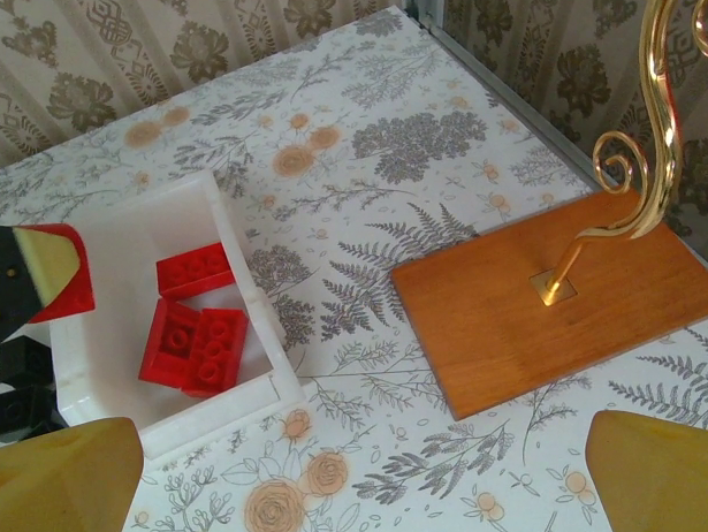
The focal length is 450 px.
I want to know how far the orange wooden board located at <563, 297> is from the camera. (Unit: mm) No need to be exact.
about 322 millimeters
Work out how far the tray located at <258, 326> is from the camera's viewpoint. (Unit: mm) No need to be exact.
about 277 millimeters
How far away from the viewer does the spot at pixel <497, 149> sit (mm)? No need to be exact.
about 423 millimeters
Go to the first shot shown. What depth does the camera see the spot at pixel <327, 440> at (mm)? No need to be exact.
about 310 millimeters
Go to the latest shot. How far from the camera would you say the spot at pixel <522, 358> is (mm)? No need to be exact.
about 305 millimeters
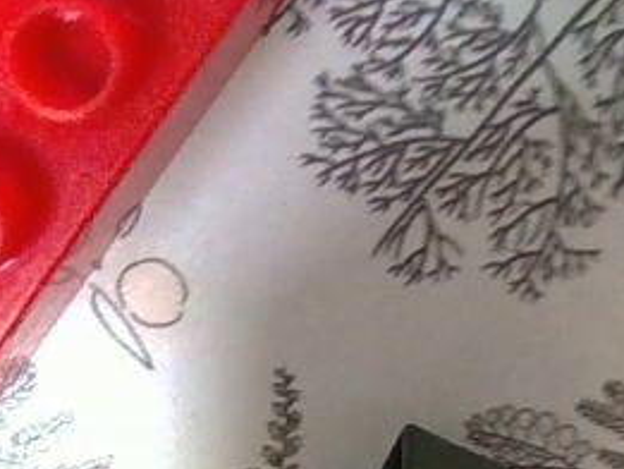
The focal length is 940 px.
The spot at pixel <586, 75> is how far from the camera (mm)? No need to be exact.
about 89 millimeters
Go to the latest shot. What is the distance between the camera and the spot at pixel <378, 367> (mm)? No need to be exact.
about 98 millimeters
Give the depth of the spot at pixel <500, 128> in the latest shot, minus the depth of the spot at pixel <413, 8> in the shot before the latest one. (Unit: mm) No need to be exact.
-482 millimeters
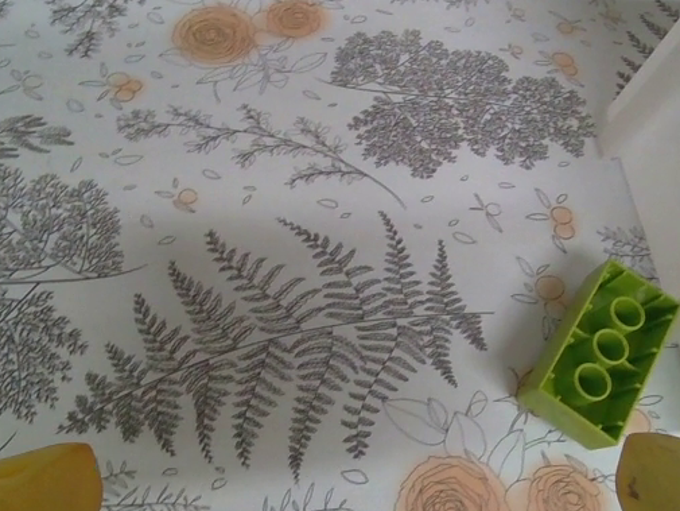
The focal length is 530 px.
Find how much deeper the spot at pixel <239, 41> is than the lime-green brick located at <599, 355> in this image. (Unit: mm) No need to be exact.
about 82 millimeters
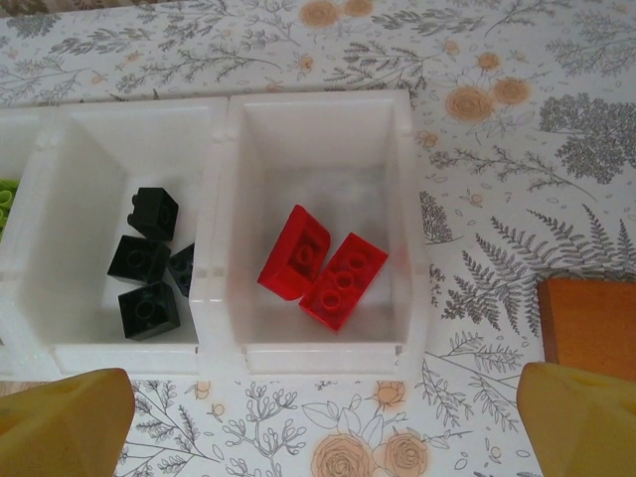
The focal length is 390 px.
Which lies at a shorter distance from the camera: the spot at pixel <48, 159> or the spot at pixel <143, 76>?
the spot at pixel <48, 159>
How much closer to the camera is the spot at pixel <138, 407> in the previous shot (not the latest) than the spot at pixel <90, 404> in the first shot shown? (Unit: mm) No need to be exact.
79 millimeters
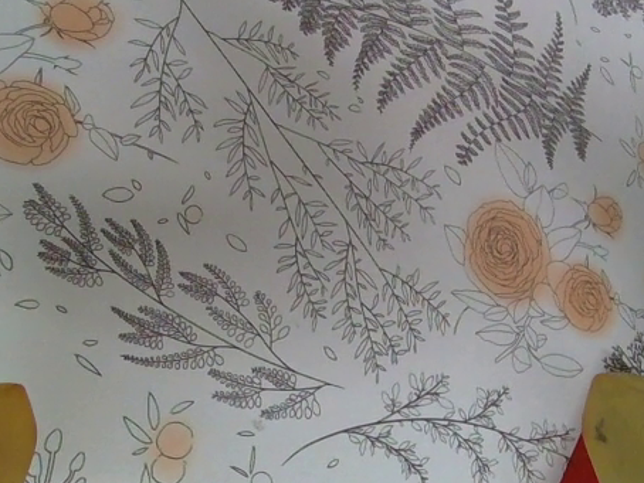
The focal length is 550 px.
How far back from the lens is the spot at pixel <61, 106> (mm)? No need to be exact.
about 165 millimeters
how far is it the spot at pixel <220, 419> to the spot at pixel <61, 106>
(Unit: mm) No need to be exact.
about 108 millimeters
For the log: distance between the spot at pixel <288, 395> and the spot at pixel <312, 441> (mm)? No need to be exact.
about 16 millimeters
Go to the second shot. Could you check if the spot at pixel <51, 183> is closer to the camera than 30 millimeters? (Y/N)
N
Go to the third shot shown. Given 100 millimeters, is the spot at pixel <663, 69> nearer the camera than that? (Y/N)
N
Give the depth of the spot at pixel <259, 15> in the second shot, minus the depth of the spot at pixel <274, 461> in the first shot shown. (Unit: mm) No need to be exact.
-224 millimeters
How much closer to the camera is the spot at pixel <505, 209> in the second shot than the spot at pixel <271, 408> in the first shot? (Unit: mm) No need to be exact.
201 millimeters
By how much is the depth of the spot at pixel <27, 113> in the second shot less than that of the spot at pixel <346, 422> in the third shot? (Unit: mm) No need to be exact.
112 millimeters
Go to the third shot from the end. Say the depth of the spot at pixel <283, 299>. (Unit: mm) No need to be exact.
about 207 millimeters
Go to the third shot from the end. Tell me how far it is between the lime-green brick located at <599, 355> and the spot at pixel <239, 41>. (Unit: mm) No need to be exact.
about 216 millimeters
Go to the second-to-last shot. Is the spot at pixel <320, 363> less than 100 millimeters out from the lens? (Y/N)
N
